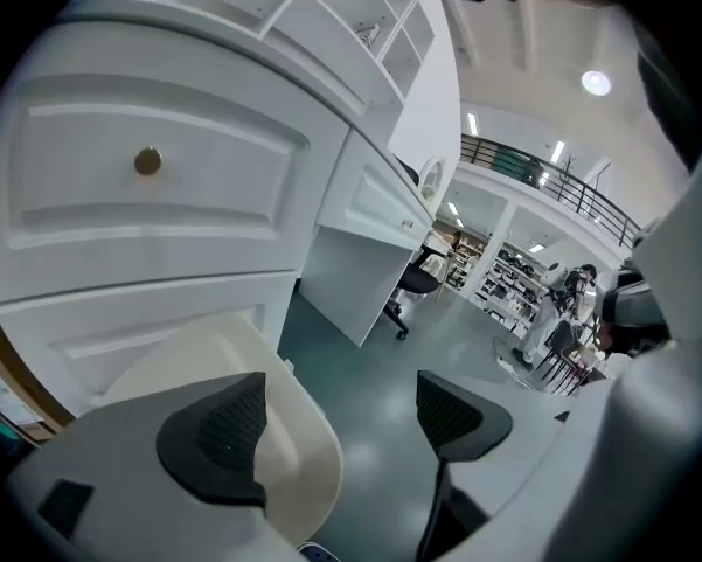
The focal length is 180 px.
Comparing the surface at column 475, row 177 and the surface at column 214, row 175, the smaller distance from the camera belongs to the surface at column 214, row 175.
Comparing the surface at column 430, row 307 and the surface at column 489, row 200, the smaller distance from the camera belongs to the surface at column 430, row 307.
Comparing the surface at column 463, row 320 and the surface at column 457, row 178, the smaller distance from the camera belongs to the surface at column 463, row 320.
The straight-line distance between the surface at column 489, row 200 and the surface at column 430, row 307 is 399cm.
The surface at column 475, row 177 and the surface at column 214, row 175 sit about 537cm from each other.
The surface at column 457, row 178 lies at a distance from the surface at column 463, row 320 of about 384cm.
